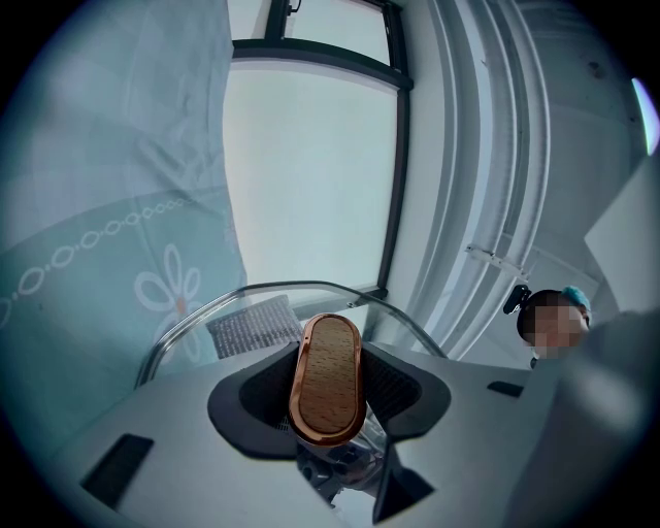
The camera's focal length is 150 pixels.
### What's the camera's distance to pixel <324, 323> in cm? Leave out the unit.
10.3

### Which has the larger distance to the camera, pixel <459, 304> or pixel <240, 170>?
pixel <459, 304>

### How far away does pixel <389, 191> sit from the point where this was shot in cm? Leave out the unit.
104.2

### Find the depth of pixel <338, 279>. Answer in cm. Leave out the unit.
121.2

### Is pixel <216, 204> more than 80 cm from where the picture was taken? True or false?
false

